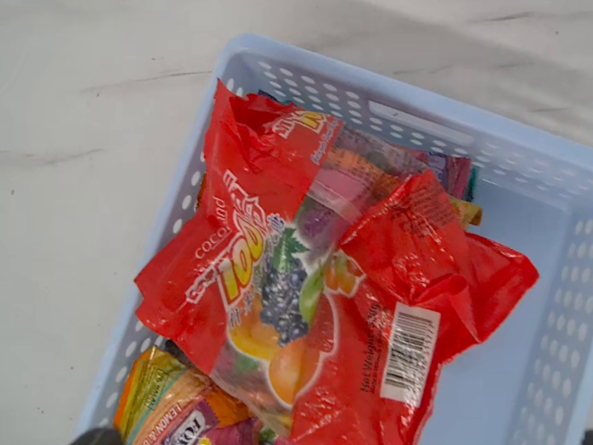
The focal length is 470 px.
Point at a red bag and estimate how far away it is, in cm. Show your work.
Position in the image: (307, 333)
Opposite edges: (202, 190), (444, 364)
Span in the image = √((444 − 202)² + (364 − 190)²) = 298 px
True span ≈ 15.2 cm
Depth = focal length × true span ÷ span in the image = 470 × 15.2 ÷ 298 = 24.0 cm
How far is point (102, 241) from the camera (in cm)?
36.5
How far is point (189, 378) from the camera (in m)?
0.289
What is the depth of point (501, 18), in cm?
35.7
